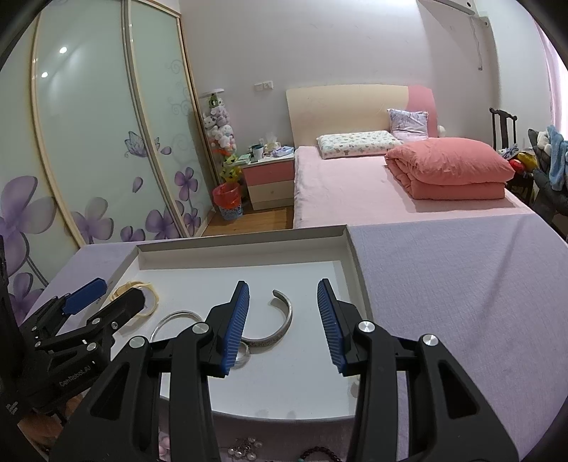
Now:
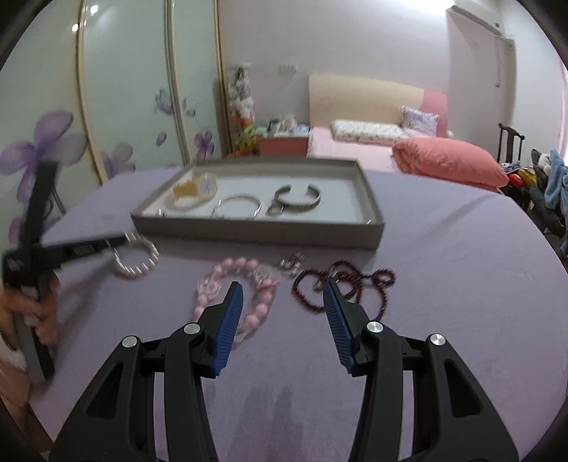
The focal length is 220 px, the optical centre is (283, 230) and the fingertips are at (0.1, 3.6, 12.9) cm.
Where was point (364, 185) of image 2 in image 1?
[356, 267]
